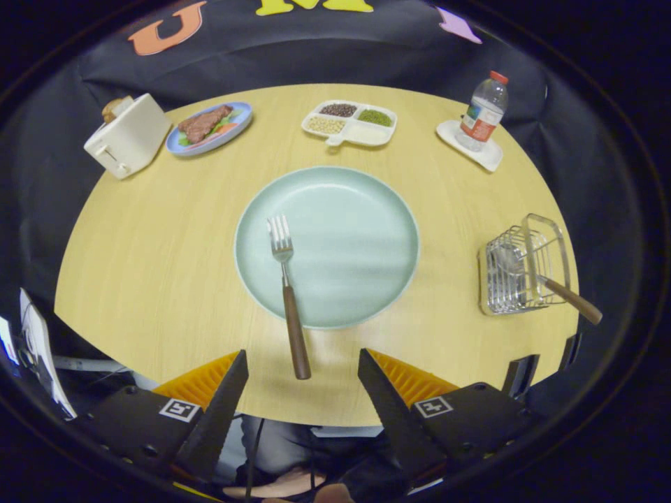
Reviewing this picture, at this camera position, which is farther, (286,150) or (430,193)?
(286,150)

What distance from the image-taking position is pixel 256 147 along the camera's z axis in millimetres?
347

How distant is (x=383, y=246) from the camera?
0.26 meters

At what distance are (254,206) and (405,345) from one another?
256 millimetres

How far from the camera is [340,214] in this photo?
276mm

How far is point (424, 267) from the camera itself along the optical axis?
0.26 metres

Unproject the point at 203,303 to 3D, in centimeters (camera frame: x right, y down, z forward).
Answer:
(-15.9, 7.3, 23.3)

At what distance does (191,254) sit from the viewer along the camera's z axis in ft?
0.85

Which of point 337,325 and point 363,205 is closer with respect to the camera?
point 337,325

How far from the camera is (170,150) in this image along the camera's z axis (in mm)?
323

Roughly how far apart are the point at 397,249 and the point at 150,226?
380mm

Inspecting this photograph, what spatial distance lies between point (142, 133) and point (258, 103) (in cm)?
30.7

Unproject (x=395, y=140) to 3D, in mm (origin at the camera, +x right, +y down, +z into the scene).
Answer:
(118, -233, 356)

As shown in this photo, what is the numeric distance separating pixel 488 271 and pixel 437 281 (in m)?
0.07

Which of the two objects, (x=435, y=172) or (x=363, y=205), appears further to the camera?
(x=435, y=172)

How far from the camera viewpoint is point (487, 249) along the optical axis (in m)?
0.24

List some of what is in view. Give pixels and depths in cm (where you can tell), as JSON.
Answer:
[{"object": "round pale wooden table", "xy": [147, 279], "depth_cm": 24.1}, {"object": "cream boxy toaster", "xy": [128, 135]}, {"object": "white coaster", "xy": [486, 156]}, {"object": "red cap", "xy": [498, 77]}]

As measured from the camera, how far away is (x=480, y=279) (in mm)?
250
